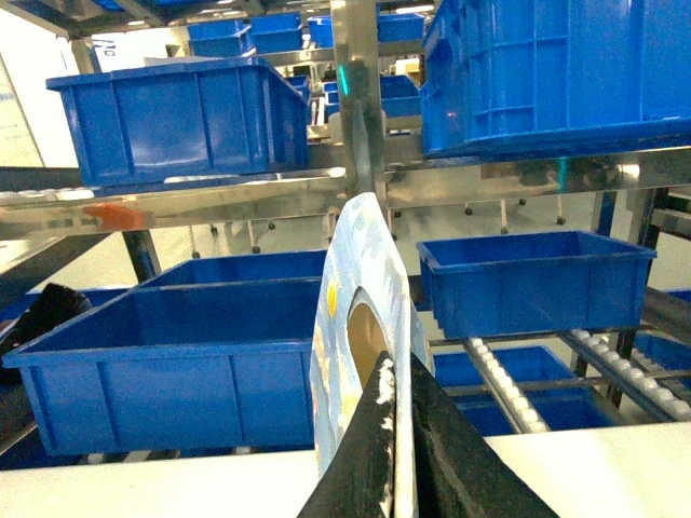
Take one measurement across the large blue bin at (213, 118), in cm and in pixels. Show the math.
Real size ≈ 48.9 cm
Endpoints: (70, 131), (304, 110)
Size in pixels = √((304 - 70)² + (131 - 110)²) = 235 px
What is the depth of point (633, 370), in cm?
76.4
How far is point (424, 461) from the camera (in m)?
0.075
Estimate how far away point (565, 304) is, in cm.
95.5
